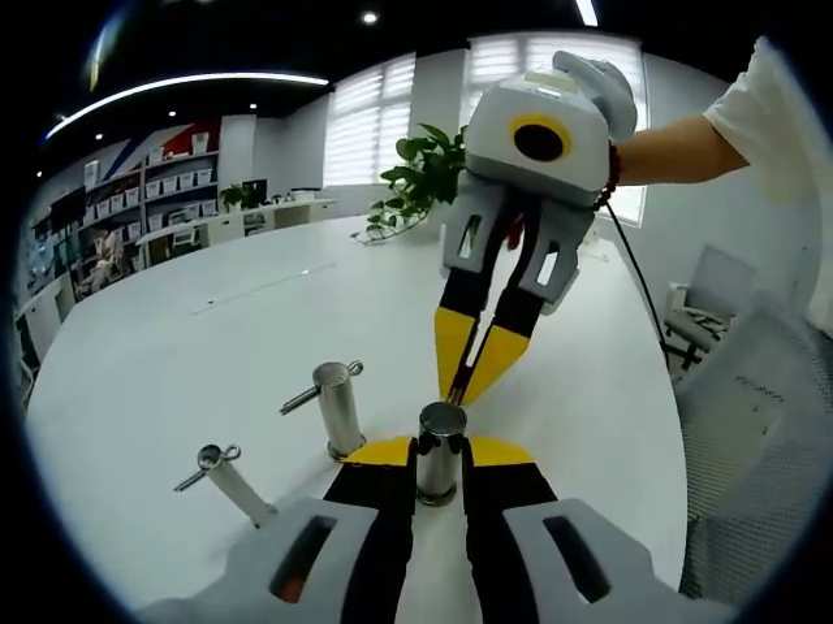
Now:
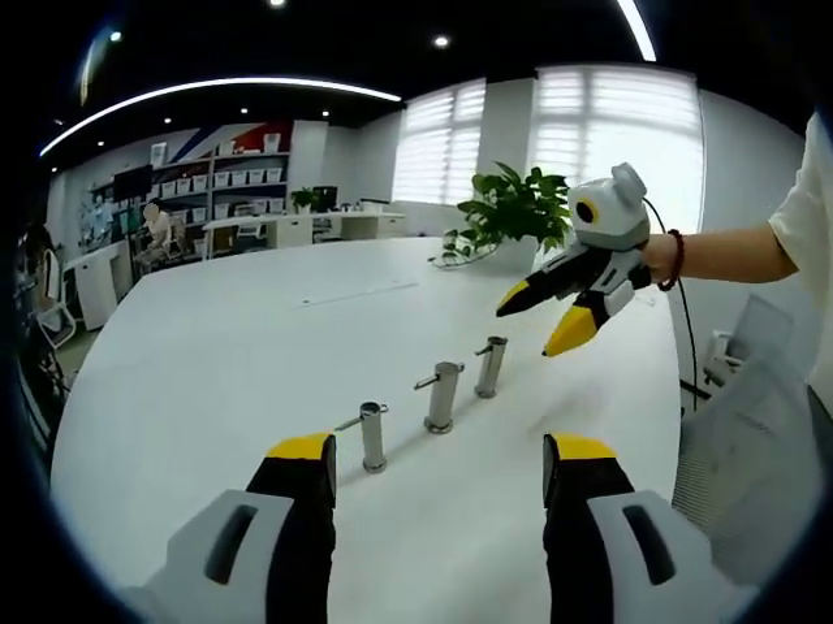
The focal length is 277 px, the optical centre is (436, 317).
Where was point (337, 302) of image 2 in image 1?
[244, 297]
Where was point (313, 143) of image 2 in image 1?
[241, 138]
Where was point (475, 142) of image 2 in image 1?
[405, 117]
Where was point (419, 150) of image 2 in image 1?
[349, 132]
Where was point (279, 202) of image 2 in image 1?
[211, 204]
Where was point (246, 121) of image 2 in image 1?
[174, 124]
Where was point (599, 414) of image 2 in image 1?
[574, 397]
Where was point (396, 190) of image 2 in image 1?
[327, 175]
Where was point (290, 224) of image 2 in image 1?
[221, 224]
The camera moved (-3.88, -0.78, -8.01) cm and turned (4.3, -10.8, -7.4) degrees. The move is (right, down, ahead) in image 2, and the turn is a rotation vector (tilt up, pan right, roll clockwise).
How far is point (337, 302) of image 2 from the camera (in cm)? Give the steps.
Same point in image 1: (244, 297)
Lens distortion: too large to triangulate
Depth ≈ 47.7 cm
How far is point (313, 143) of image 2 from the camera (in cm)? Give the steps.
Same point in image 1: (241, 138)
Lens distortion: too large to triangulate
Depth ≈ 410.0 cm
